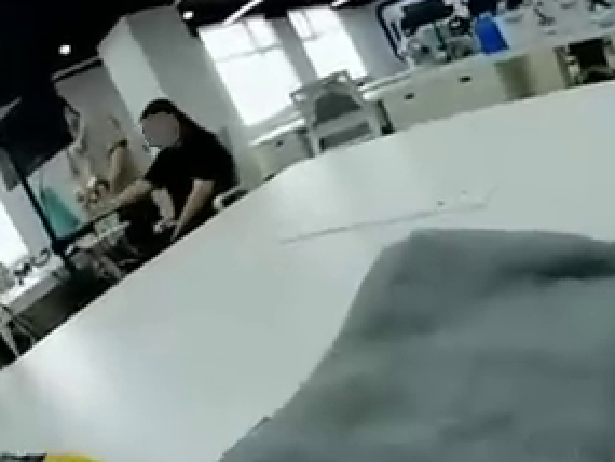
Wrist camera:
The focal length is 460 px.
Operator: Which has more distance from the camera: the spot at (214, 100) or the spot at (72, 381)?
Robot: Of the spot at (72, 381) and the spot at (214, 100), the camera is farther from the spot at (214, 100).
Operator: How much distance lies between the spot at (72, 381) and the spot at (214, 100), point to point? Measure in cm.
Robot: The straight-line distance between the spot at (72, 381) and the spot at (214, 100) is 396.0 cm.
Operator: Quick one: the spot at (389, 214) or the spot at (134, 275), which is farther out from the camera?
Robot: Of the spot at (134, 275) and the spot at (389, 214), the more remote from the camera is the spot at (134, 275).
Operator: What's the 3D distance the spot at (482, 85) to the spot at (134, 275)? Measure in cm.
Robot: The Euclidean distance from the spot at (482, 85) to the spot at (134, 275) measures 219.3 cm.
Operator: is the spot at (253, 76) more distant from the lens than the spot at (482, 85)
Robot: Yep
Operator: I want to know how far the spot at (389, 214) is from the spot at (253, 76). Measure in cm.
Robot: The estimated distance from the spot at (253, 76) to the spot at (389, 214) is 507.9 cm.
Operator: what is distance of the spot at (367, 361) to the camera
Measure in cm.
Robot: The distance from the camera to the spot at (367, 361) is 25.2 cm.
